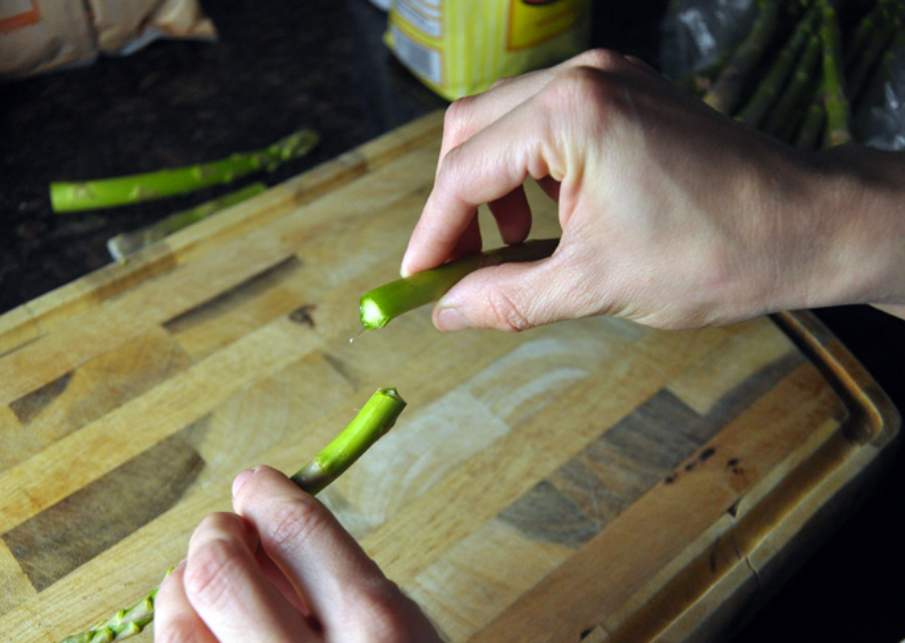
The asparagus spear near x=177, y=177 sits 582 mm from the camera.
The breadth of the asparagus spear near x=177, y=177 is about 12 mm.
The real-world length of the asparagus spear near x=177, y=177 comes to approximately 135 mm.
